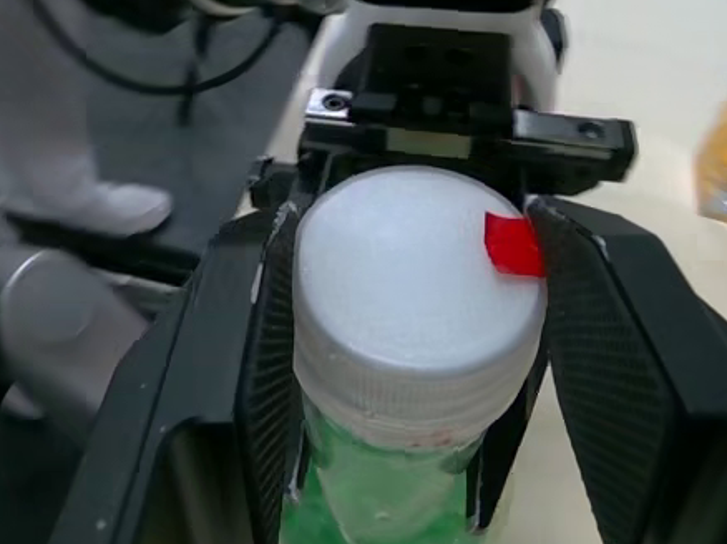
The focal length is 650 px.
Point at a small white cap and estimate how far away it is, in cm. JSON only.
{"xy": [415, 339], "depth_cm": 8.9}
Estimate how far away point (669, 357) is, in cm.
6.1
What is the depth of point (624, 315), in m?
0.067
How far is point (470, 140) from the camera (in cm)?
13.6
